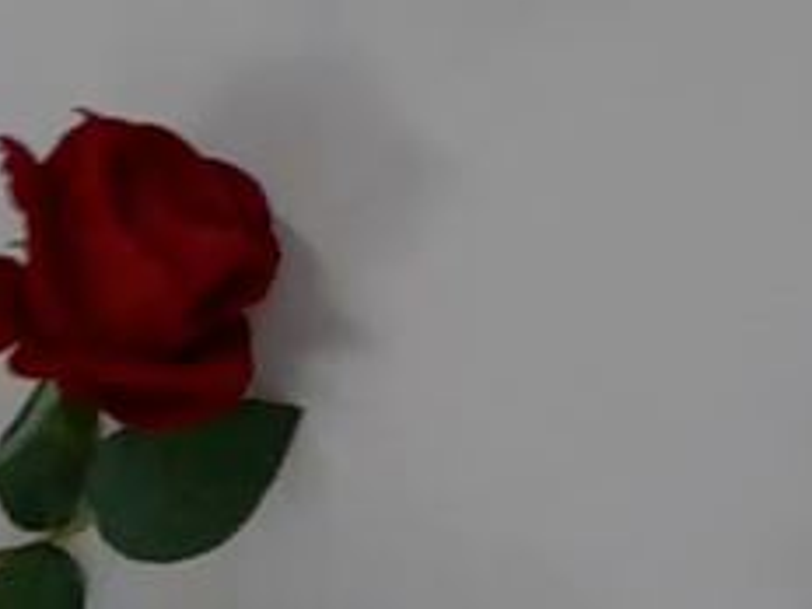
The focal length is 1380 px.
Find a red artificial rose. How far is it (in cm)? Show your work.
Location: (141, 274)
Edge pixels: (84, 400), (164, 132)
Span in pixels = sqrt((164 - 84)^2 + (400 - 132)^2) = 280 px
Actual span: about 7.2 cm
Distance from the camera = focal length * actual span / span in pixels = 1380 * 7.2 / 280 = 35.5 cm
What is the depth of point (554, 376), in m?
0.342
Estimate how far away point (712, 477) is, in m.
0.317
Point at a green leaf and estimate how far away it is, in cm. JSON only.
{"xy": [183, 495], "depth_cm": 38.7}
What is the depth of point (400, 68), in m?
0.383
